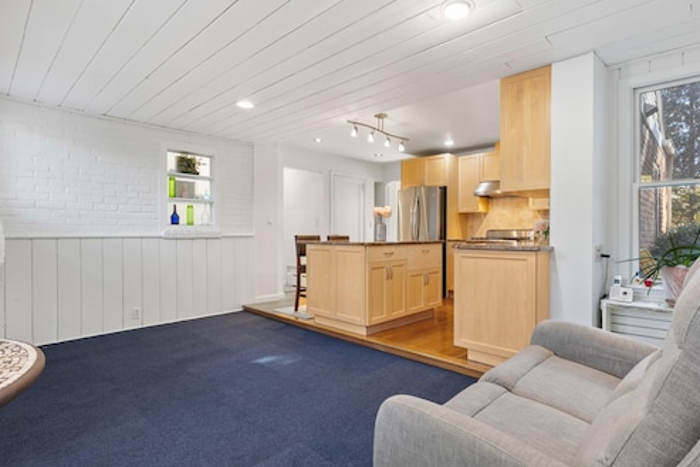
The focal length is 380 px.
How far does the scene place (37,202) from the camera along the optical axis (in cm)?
404

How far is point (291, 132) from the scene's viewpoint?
5027 mm

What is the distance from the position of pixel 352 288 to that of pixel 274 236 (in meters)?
2.23

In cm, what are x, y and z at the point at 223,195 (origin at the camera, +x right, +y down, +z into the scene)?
(-165, -52, 526)

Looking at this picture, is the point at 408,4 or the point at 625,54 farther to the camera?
the point at 625,54

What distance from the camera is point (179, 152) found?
499 centimetres

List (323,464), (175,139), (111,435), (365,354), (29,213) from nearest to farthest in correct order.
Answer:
1. (323,464)
2. (111,435)
3. (365,354)
4. (29,213)
5. (175,139)

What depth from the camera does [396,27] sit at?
89.9 inches

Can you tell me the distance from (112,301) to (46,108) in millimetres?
2069

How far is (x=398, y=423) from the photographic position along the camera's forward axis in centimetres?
104

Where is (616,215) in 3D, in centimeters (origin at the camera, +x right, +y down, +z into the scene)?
(205, -14, 273)

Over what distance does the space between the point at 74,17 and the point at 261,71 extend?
1142 mm

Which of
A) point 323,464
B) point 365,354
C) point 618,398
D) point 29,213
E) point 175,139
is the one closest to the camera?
point 618,398

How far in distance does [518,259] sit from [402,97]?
1853 mm

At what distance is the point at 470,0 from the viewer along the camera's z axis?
197cm

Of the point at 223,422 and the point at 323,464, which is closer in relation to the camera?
the point at 323,464

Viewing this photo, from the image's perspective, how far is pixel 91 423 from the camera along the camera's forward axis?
7.76 feet

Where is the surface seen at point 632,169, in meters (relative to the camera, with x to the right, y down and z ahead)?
(2.15, -0.49, 2.69)

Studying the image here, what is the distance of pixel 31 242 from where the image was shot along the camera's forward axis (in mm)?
3987

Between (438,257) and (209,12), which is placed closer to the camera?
(209,12)

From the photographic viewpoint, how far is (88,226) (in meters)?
4.31

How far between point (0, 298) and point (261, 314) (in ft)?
7.96

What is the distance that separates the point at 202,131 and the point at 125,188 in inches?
43.4
